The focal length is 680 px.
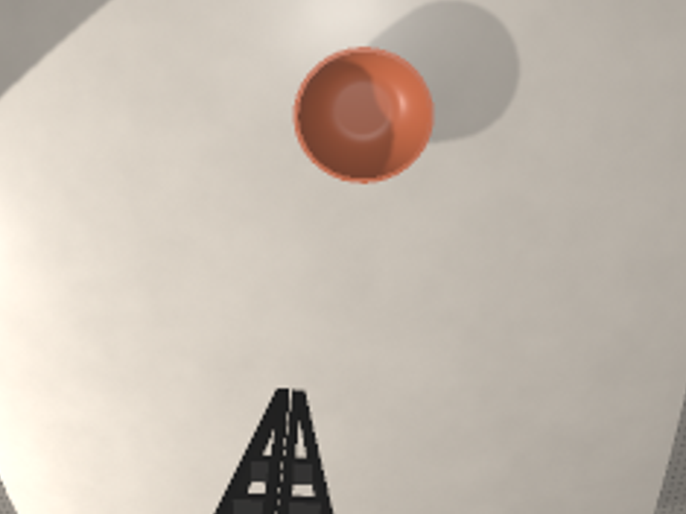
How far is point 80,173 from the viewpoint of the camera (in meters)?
0.444

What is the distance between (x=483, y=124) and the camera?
0.432 m

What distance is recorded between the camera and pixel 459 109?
16.87 inches

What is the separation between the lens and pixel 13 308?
19.22 inches

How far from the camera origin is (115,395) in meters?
0.522

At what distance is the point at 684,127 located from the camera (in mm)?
432

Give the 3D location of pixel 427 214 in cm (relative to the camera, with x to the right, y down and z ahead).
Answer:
(5.8, -2.9, 45.9)

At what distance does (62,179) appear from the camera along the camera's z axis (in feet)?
1.462

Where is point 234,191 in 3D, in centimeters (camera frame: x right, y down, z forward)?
(-7.3, -4.4, 45.1)

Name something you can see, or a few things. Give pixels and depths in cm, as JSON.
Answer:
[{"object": "bowl", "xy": [363, 115], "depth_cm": 42.6}]

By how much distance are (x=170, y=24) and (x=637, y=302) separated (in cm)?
39.3

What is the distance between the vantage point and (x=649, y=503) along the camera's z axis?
1.912 feet
